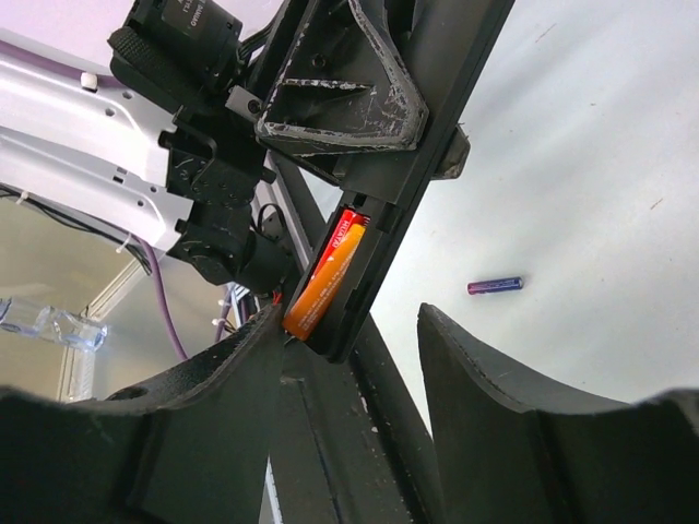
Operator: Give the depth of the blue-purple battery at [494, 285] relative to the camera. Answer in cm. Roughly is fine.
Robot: Estimated at 34 cm.
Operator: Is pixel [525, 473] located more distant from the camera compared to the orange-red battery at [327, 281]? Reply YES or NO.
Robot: NO
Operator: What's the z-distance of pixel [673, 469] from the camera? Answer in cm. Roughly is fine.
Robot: Estimated at 3 cm.
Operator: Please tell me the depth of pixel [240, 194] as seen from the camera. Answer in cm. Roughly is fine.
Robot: I'd say 32 cm.
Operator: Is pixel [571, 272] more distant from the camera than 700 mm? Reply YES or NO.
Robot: NO
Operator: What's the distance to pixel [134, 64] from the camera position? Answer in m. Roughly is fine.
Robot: Somewhere near 0.23 m.
